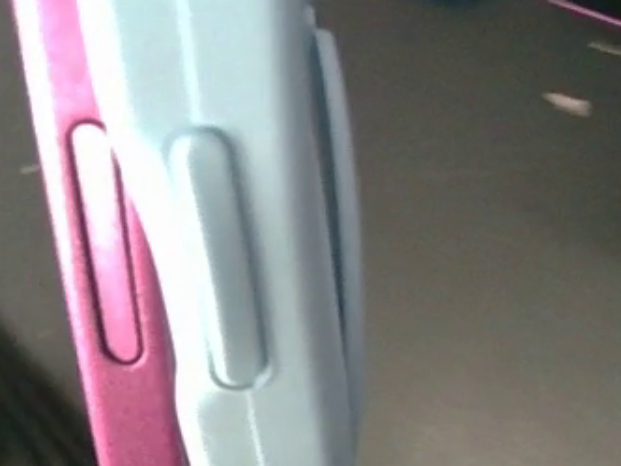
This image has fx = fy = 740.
Between pixel 66,360 and pixel 552,10, which is at greater depth?
Answer:
The more distant is pixel 66,360.
From where this photo was taken, how far away is pixel 19,206?
Answer:
Its depth is about 0.486 meters.
From where this photo was taken, how far away is pixel 477,43?
Answer:
Roughly 0.236 meters.
For this image, determine the depth of pixel 537,124.
Answer:
Pixel 537,124 sits about 0.219 meters away.
Along the viewing direction, how far away is pixel 169,201?
Answer:
Roughly 0.047 meters from the viewpoint.
Estimate how far from the lens pixel 522,79 is.
Answer:
Its depth is about 0.224 meters.
If you stretched a string from pixel 169,201 straight to pixel 552,10, how long would it be?
Answer:
I'd say 0.199 meters.
What's the distance between pixel 522,79 and pixel 537,124?
Answer:
Approximately 0.015 meters.
